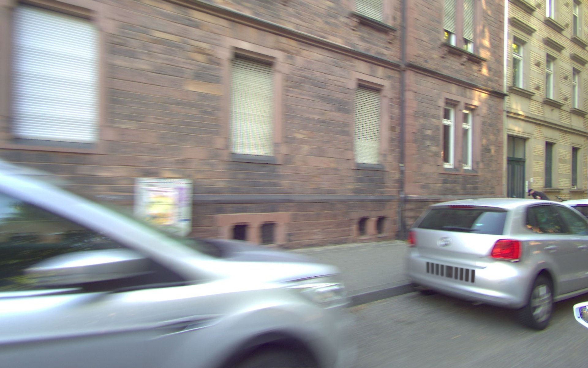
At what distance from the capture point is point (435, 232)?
13.1 feet

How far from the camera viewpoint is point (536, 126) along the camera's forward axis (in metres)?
12.6

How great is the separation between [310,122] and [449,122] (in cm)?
535

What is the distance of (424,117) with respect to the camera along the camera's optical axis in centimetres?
868

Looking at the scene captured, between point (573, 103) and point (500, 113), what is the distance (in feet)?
25.9

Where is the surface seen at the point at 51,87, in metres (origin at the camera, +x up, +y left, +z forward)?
(1.47, 3.81, 4.69)

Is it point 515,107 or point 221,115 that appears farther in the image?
point 515,107

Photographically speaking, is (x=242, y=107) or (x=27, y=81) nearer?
(x=27, y=81)

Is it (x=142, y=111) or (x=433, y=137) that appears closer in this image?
(x=142, y=111)

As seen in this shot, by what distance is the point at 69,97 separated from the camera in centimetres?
481

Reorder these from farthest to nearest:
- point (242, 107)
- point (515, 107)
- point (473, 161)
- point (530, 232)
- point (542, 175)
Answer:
point (542, 175), point (515, 107), point (473, 161), point (242, 107), point (530, 232)

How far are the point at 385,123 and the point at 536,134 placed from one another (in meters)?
8.87

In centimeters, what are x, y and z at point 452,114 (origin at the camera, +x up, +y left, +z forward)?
(221, -499, 965)

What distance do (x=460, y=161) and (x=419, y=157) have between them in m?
2.51

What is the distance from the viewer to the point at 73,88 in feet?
15.9

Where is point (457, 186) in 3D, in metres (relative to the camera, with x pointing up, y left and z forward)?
(0.00, -5.06, 9.46)

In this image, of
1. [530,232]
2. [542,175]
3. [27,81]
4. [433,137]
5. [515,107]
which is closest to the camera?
[530,232]

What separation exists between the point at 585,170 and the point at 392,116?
13.9 m

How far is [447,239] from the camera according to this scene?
3.82m

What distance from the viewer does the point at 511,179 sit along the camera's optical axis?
1209 cm

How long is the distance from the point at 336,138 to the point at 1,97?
5976 millimetres

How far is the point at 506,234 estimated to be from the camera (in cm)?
346

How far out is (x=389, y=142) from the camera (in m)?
8.22
